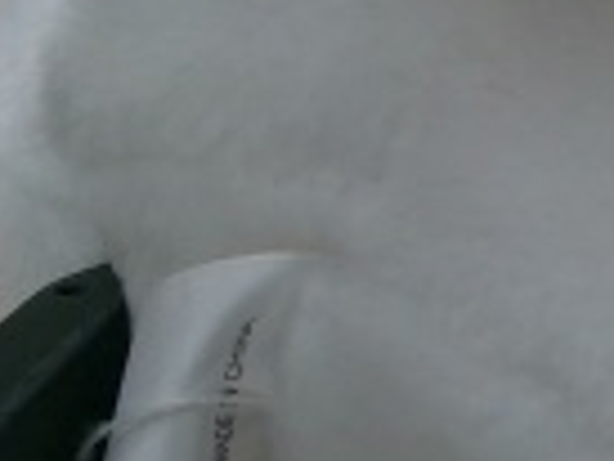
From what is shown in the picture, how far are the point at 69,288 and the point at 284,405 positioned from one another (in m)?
0.026

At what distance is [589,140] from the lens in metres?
0.070

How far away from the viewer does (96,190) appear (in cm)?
9.0

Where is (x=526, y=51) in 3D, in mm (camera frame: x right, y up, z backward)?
(17, 14, -73)

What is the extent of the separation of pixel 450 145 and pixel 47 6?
0.042 metres

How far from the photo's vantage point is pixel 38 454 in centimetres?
7.4

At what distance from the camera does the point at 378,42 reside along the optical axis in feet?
0.253

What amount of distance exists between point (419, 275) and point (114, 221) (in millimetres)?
31

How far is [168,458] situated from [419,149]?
0.029 meters

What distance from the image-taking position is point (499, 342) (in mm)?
66

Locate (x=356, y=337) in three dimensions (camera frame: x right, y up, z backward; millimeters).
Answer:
(4, -8, -71)

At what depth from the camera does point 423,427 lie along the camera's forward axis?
67 mm

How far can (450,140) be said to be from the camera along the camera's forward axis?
0.237ft

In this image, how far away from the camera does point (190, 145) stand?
3.23 inches

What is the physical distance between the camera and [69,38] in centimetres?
9.0

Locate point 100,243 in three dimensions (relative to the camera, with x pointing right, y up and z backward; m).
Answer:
(-0.018, -0.001, -0.091)
